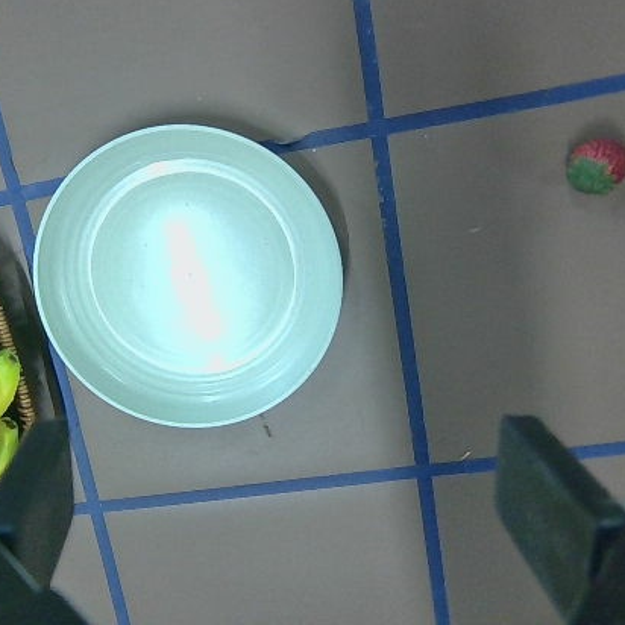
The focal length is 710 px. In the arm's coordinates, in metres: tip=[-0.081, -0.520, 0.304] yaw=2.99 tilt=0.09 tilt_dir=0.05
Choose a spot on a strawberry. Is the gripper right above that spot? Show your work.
Strawberry: pixel (599, 163)
Going straight down, the gripper lands at: (302, 217)
Gap right in the image ≈ 0.167 m
Gap up in the image ≈ 0.033 m
Image right, in the arm's axes = (cos(yaw), sin(yaw)) = (cos(2.99), sin(2.99)) = (-0.989, 0.151)
Image up, in the arm's axes = (-sin(yaw), cos(yaw)) = (-0.151, -0.989)
Move = gap right × image right + gap up × image up = 0.167 × (-0.989, 0.151) + 0.033 × (-0.151, -0.989) = (-0.170, -0.007) m
Target = tip + move = (-0.081, -0.520) + (-0.170, -0.007) = (-0.251, -0.527) m
Distance to move = √((-0.170)² + (-0.007)²) = 0.170 m
Lined up (within 0.02 m)? 0.170 ≥ 0.02, so no
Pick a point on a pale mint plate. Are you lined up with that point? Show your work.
Pale mint plate: pixel (187, 260)
Going straight down, the gripper lands at: (302, 217)
Gap right in the image ≈ -0.074 m
Gap up in the image ≈ -0.030 m
Image right, in the arm's axes = (cos(yaw), sin(yaw)) = (cos(2.99), sin(2.99)) = (-0.989, 0.151)
Image up, in the arm's axes = (-sin(yaw), cos(yaw)) = (-0.151, -0.989)
Move = gap right × image right + gap up × image up = -0.074 × (-0.989, 0.151) + (-0.030) × (-0.151, -0.989) = (0.078, 0.018) m
Target = tip + move = (-0.081, -0.520) + (0.078, 0.018) = (-0.003, -0.502) m
Distance to move = √(0.078² + 0.018²) = 0.080 m
Lined up (within 0.02 m)? 0.080 ≥ 0.02, so no
